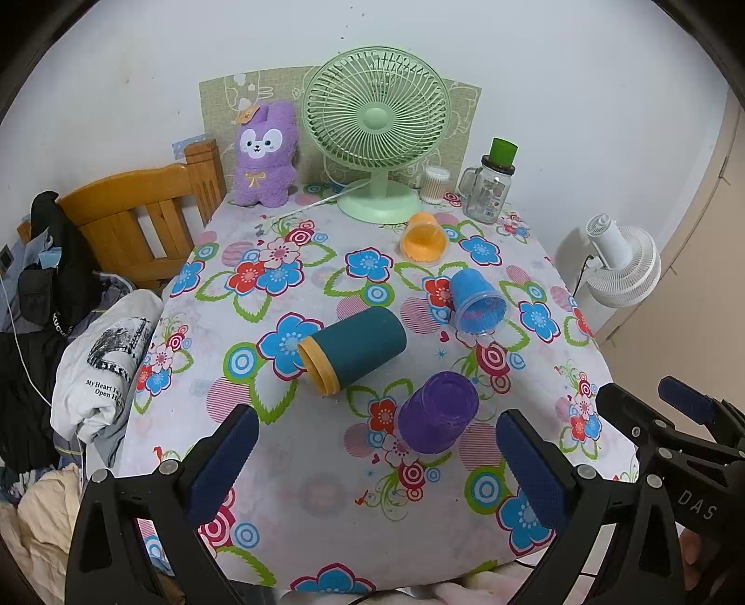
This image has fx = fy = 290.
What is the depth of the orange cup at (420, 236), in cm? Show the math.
Actual span ≈ 7.3 cm
Edges: (405, 230), (447, 248)
Apparent span = √((447 − 405)² + (248 − 230)²) = 46 px
Depth = focal length × actual span ÷ apparent span = 290 × 7.3 ÷ 46 = 46.0 cm
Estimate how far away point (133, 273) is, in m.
0.672
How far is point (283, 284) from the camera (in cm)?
40.7
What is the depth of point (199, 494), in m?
0.061
